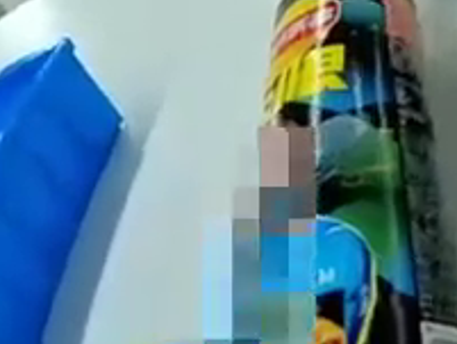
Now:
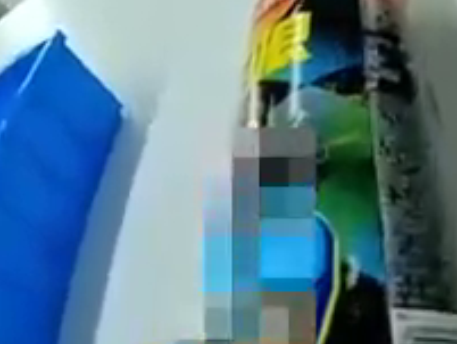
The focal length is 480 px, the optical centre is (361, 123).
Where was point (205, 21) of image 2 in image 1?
[211, 43]
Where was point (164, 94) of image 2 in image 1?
[162, 110]
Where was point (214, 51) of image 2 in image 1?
[220, 73]
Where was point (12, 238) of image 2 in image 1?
[8, 233]
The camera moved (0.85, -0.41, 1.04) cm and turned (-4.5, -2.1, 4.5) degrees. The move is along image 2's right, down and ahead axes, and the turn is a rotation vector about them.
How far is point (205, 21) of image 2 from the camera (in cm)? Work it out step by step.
In image 1: (211, 43)
Lens distortion: too large to triangulate
Depth by eye ≈ 32.7 cm
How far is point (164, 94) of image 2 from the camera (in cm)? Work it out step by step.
In image 1: (162, 110)
Lens distortion: too large to triangulate
Depth by eye ≈ 28.9 cm
